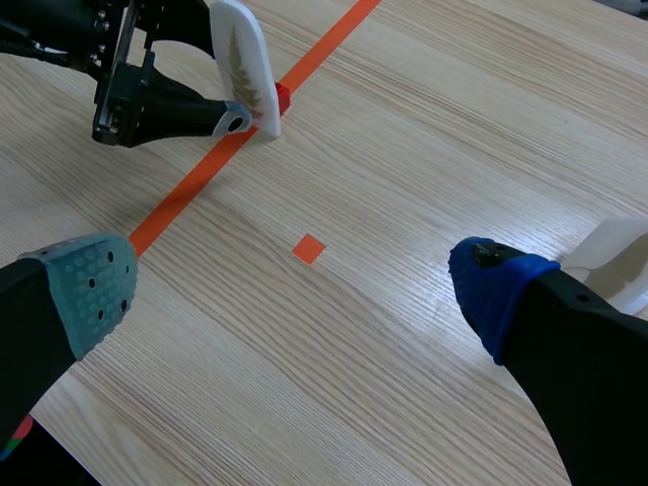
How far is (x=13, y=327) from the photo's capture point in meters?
0.075

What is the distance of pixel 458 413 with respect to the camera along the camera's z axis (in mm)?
271

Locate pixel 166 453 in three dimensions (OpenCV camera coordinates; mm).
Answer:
(-110, 142, 263)

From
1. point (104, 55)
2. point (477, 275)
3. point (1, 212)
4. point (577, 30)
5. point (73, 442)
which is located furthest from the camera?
point (577, 30)

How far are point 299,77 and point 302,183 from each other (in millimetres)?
118

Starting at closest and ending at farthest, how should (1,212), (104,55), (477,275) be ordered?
1. (477,275)
2. (104,55)
3. (1,212)

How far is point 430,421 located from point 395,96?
28.0 cm

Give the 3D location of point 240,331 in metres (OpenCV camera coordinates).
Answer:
(-0.067, 0.067, 0.293)

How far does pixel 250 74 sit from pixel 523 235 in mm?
249

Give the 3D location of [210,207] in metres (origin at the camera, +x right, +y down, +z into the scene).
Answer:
(-0.101, -0.029, 0.331)

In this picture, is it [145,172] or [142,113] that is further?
[145,172]

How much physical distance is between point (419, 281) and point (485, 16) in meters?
0.302

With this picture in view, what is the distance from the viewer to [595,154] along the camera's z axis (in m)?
0.347

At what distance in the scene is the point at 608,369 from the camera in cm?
6.6

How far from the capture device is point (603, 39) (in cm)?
39.7

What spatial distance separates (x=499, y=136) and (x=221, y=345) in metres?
0.296

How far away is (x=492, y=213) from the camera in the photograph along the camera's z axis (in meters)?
0.327

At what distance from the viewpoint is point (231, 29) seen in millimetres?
272

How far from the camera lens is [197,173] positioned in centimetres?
34.3

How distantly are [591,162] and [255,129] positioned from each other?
0.300m

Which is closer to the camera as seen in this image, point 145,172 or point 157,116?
point 157,116

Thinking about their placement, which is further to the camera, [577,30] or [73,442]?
[577,30]

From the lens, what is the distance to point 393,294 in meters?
0.303
